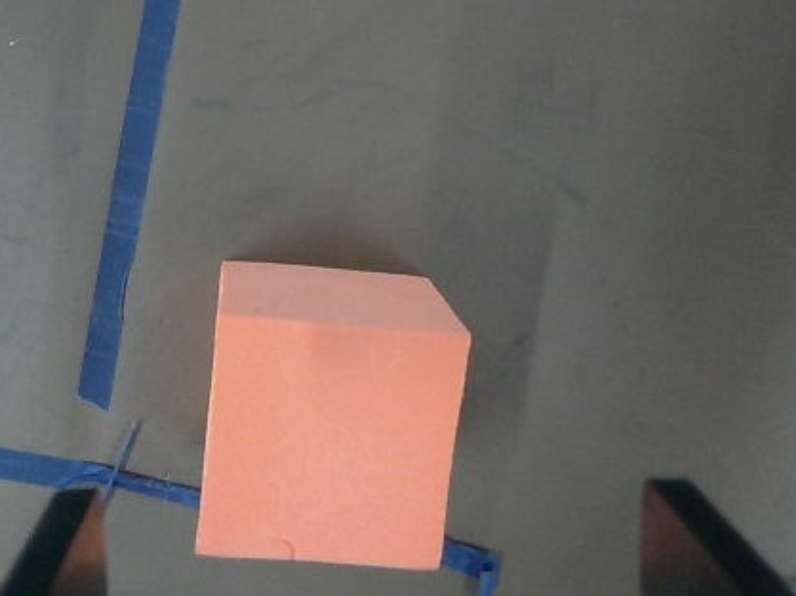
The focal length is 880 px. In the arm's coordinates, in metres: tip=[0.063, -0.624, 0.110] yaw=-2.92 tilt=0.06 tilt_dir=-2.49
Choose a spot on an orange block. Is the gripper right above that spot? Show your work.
Orange block: at (338, 364)
Spot straight below the gripper: (341, 411)
Gap right in the picture ≈ -0.001 m
Gap up in the picture ≈ 0.011 m
Picture right, in the arm's axes = (cos(yaw), sin(yaw)) = (cos(-2.92), sin(-2.92)) = (-0.976, -0.220)
Picture up, in the arm's axes = (-sin(yaw), cos(yaw)) = (0.220, -0.976)
Move = gap right × picture right + gap up × picture up = -0.001 × (-0.976, -0.220) + 0.011 × (0.220, -0.976) = (0.003, -0.011) m
Target = tip + move = (0.063, -0.624) + (0.003, -0.011) = (0.066, -0.635) m
Distance to move = √(0.003² + (-0.011)²) = 0.011 m
Lined up (within 0.02 m)? 0.011 < 0.02, so yes
